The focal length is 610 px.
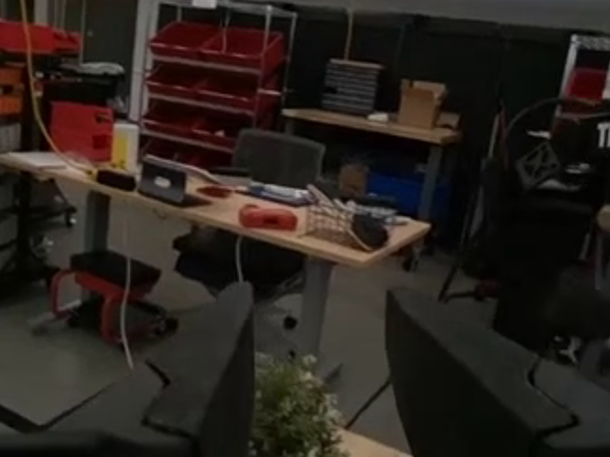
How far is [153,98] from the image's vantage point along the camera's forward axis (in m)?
5.62

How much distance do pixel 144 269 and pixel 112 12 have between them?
374.7cm

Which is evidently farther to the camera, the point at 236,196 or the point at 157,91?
the point at 157,91

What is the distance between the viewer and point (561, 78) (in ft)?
15.44

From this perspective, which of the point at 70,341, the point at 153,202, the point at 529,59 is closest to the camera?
the point at 153,202

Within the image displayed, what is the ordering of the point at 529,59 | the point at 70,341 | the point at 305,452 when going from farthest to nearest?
the point at 529,59
the point at 70,341
the point at 305,452

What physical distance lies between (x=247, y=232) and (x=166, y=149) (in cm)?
357.6

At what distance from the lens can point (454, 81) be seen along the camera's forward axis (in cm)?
503.1

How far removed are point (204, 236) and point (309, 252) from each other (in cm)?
97.9

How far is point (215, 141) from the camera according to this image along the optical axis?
17.534ft

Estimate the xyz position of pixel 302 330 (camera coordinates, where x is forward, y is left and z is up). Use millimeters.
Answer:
(2703, 17, -447)

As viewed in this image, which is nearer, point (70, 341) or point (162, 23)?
point (70, 341)

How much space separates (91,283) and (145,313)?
0.30m

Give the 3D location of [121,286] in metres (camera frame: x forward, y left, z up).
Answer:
(2.805, 0.860, -0.272)

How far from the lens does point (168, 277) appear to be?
131.39 inches

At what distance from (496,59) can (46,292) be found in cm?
377.4

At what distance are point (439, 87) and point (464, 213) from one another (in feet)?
3.44

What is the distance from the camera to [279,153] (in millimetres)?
3129

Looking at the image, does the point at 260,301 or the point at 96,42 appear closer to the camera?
the point at 260,301

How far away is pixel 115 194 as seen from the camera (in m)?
2.43

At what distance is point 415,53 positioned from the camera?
5.17m

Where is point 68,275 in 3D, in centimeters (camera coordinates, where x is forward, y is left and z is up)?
(297.6, 118.1, -23.5)

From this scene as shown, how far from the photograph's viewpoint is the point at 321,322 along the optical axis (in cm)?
270.4
